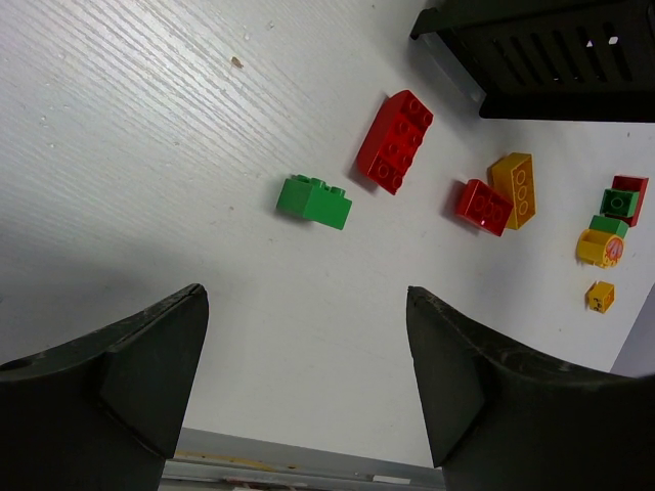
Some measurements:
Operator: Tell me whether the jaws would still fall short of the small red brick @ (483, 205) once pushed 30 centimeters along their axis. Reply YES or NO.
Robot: NO
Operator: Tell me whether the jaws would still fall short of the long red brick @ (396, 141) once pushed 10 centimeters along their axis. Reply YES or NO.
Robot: YES
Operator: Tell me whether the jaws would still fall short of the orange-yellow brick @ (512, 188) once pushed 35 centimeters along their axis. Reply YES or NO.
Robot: NO
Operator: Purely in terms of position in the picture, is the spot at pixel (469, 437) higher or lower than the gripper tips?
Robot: lower
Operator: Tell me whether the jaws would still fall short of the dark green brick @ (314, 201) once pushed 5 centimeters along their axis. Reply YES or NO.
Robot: YES
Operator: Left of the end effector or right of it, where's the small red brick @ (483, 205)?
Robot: right
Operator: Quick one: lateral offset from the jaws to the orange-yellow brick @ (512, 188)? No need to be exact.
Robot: right: 17 centimeters
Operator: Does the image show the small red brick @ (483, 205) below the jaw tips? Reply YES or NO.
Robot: NO
